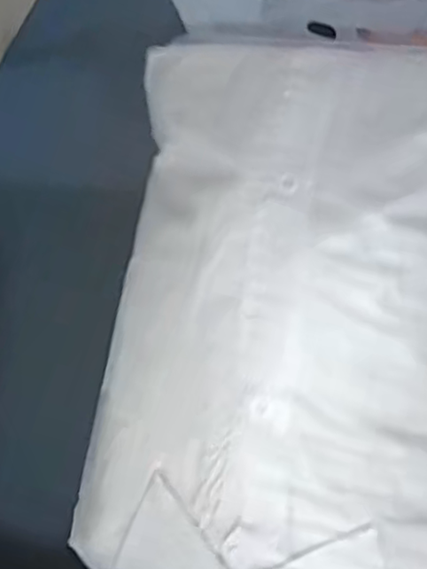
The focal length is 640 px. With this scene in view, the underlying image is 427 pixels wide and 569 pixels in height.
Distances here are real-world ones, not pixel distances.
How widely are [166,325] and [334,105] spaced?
14.3 centimetres

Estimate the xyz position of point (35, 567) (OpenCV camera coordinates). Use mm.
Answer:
(-167, 268, 710)

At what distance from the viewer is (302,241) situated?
30.1cm

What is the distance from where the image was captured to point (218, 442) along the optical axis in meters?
0.34

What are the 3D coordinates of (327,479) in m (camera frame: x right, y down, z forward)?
(0.055, 0.091, 0.321)

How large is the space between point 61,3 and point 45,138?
18.5 centimetres

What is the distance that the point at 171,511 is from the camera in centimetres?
36.3

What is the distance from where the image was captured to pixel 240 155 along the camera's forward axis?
12.53 inches

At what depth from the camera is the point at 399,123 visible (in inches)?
11.42

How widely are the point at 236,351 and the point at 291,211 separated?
7.3 cm

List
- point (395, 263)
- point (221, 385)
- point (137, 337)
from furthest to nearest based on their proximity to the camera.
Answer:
1. point (137, 337)
2. point (221, 385)
3. point (395, 263)

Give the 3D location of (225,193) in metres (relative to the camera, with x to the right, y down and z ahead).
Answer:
(0.006, -0.046, 0.323)

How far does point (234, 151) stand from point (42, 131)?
508 mm

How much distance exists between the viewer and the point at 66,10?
0.80 m

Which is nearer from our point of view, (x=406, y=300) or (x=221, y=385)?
(x=406, y=300)

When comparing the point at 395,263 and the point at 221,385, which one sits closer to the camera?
the point at 395,263

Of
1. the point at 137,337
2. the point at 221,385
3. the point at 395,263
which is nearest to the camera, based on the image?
the point at 395,263

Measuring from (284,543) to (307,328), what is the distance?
4.16 inches

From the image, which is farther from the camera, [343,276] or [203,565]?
[203,565]

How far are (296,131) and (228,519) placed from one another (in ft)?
0.64

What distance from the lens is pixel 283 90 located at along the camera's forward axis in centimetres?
31.7

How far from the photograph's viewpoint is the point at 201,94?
348 millimetres

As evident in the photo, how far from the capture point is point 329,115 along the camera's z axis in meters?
0.30
